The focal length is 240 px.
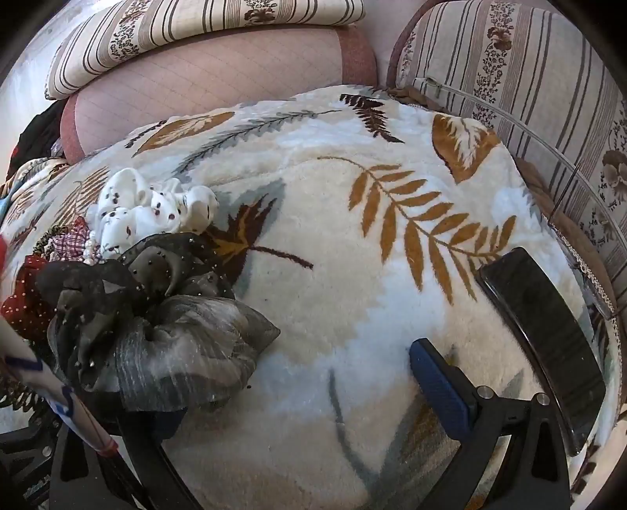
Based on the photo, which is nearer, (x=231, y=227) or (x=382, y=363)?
(x=382, y=363)

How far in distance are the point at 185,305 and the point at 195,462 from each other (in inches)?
2.81

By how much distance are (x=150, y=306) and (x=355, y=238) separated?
4.64 inches

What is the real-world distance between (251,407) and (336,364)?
0.140 feet

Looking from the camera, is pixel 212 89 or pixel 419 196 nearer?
pixel 419 196

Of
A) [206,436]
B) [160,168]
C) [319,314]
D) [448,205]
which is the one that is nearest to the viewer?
[206,436]

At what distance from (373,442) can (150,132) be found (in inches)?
19.13

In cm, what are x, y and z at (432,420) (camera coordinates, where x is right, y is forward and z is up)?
(5.5, 8.2, -6.7)

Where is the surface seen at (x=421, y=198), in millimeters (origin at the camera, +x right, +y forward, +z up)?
(92, 178, 60)

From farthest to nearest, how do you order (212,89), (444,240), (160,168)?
(212,89), (160,168), (444,240)

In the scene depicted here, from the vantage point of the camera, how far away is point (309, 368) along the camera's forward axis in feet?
0.33

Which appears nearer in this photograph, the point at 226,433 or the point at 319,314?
the point at 226,433

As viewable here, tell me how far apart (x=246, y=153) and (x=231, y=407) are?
8.68 inches

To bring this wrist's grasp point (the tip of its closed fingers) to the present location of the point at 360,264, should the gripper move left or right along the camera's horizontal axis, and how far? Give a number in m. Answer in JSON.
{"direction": "right", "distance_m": 0.028}

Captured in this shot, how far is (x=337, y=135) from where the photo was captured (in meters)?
0.24

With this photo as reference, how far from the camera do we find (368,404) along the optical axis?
90 mm

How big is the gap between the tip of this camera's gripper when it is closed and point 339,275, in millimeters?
37

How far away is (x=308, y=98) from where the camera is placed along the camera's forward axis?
1.156ft

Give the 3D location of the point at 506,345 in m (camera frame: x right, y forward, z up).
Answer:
(0.114, 0.100, -0.043)

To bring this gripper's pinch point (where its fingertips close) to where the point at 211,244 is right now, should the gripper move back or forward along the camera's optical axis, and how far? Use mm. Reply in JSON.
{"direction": "forward", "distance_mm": 19}

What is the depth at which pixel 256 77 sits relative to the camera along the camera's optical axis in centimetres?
35.6

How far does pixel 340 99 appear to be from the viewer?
338 millimetres

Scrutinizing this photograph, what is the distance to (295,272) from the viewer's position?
0.13 m

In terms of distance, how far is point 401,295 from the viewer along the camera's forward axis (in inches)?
4.83

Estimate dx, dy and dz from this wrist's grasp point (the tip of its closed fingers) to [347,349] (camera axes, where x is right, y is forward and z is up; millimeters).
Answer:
(17, -23, 1)

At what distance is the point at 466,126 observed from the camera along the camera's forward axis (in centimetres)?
22.0

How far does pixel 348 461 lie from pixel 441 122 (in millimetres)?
375
